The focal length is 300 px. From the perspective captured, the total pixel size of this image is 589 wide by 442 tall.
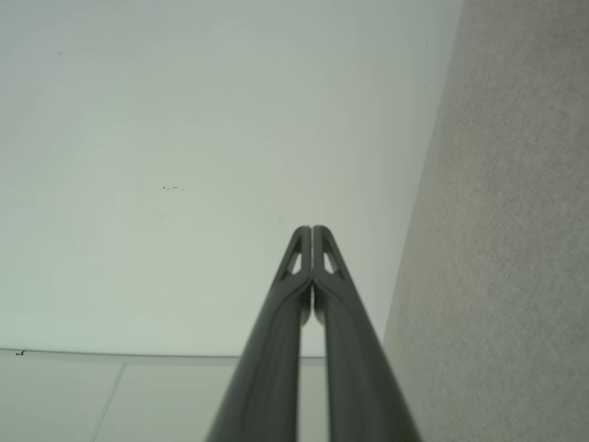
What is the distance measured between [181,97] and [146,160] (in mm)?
173

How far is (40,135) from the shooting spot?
2.128ft

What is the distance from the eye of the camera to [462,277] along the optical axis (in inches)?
10.77

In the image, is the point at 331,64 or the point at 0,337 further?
the point at 0,337

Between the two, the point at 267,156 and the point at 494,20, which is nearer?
the point at 494,20

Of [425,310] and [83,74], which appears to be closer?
[425,310]

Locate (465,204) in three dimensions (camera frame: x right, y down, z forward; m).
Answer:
(0.158, -0.016, 0.267)

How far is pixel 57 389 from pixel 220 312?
542mm

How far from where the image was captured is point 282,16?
48.1 cm

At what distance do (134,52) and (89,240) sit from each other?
0.530m

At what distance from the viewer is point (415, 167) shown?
2.018 feet

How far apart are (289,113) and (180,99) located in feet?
0.699

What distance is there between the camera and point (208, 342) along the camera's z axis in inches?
42.62

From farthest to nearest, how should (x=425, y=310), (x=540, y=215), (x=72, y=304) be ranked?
1. (x=72, y=304)
2. (x=425, y=310)
3. (x=540, y=215)

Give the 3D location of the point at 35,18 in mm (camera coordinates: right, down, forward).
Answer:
(-455, -357, 512)

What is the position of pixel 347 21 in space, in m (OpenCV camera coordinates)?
(0.086, -0.327, 0.476)

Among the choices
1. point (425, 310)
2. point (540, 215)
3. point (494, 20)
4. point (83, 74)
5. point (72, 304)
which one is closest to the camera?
point (540, 215)

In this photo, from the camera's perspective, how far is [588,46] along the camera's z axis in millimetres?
140

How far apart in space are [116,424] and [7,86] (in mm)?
871

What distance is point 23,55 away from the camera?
55.2cm

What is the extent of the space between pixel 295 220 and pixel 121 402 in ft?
2.490

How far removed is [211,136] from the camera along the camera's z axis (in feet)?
2.028

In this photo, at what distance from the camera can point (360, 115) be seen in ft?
1.855
